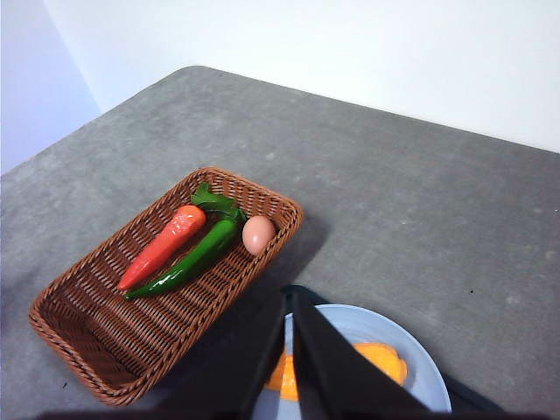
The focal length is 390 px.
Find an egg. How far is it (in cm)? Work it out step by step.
Position in the image: (258, 234)
Edges: (244, 246), (270, 220)
Apparent size = √((270 - 244)² + (246 - 220)²) = 37 px
Physical size ≈ 4.6 cm
Depth = focal length · physical size / apparent size = 390 · 4.6 / 37 = 48.5 cm
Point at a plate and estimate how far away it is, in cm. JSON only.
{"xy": [363, 325], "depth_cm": 41.3}
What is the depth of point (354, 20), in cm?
65.3
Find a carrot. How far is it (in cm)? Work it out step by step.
Position in the image: (162, 248)
Edges: (119, 289), (200, 208)
Apparent size = √((200 - 119)² + (289 - 208)²) = 115 px
Physical size ≈ 13.8 cm
Depth = focal length · physical size / apparent size = 390 · 13.8 / 115 = 46.8 cm
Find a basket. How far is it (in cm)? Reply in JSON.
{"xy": [88, 336], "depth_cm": 45.1}
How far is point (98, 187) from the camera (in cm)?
67.6
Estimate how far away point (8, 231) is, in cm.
62.6
